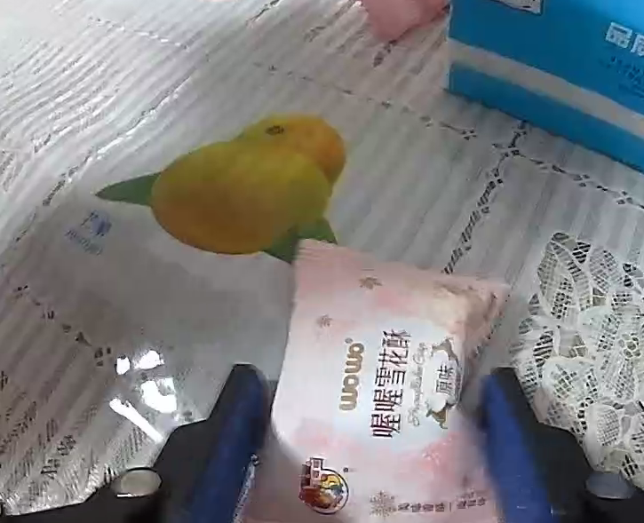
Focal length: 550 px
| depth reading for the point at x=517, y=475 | 82 mm |
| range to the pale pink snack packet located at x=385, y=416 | 101 mm |
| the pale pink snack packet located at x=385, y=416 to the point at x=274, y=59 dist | 152 mm |
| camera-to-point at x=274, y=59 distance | 203 mm |
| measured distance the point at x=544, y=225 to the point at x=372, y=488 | 95 mm |
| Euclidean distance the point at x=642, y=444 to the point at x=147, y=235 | 146 mm |
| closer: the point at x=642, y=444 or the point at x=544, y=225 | the point at x=642, y=444 |
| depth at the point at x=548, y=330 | 133 mm |
